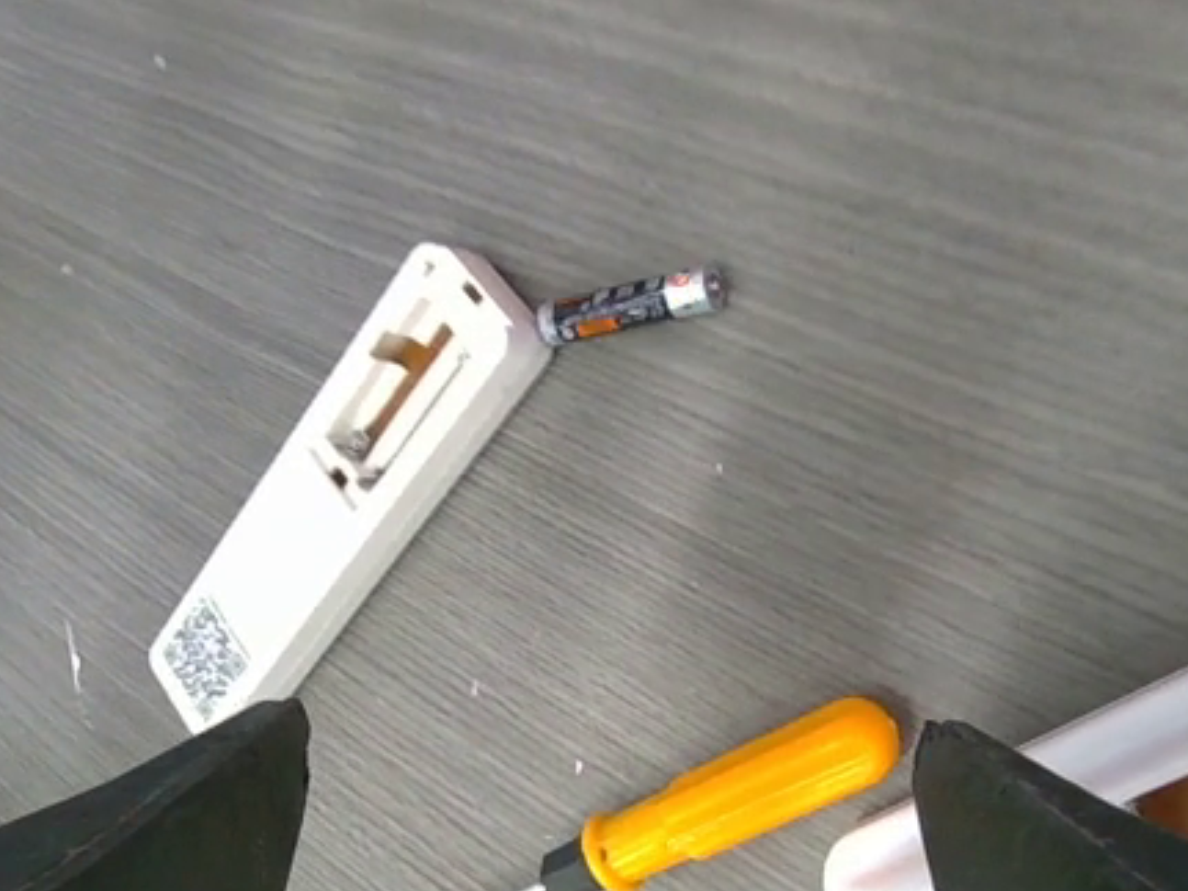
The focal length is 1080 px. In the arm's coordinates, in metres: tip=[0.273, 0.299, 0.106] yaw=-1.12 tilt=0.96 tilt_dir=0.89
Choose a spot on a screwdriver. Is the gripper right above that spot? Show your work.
Screwdriver: at (833, 751)
Going straight down, the gripper lands at: (828, 682)
Error right in the image ~ 0.006 m
Error up in the image ~ -0.012 m
Image right, in the arm's axes = (cos(yaw), sin(yaw)) = (cos(-1.12), sin(-1.12)) = (0.436, -0.900)
Image up, in the arm's axes = (-sin(yaw), cos(yaw)) = (0.900, 0.436)
Move = error right * image right + error up * image up = 0.006 * (0.436, -0.900) + (-0.012) * (0.900, 0.436) = (-0.008, -0.011) m
New position = tip + move = (0.273, 0.299) + (-0.008, -0.011) = (0.265, 0.288) m
Distance to move = sqrt((-0.008)**2 + (-0.011)**2) = 0.014 m
Lined up (within 0.02 m)? 0.014 < 0.02, so yes
